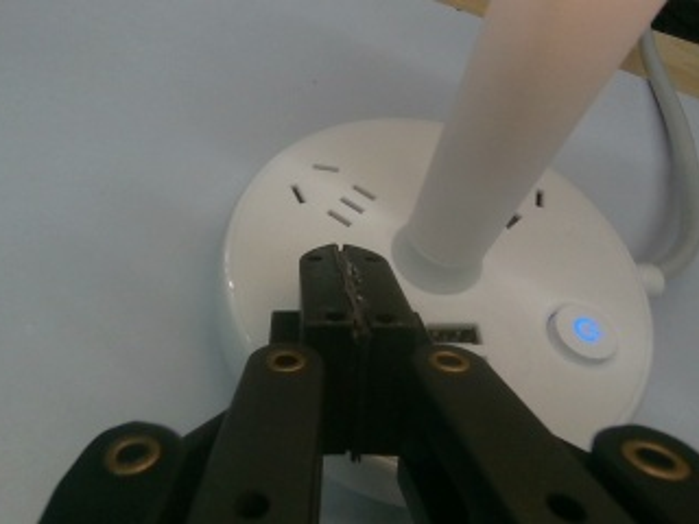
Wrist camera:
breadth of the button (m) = 0.016
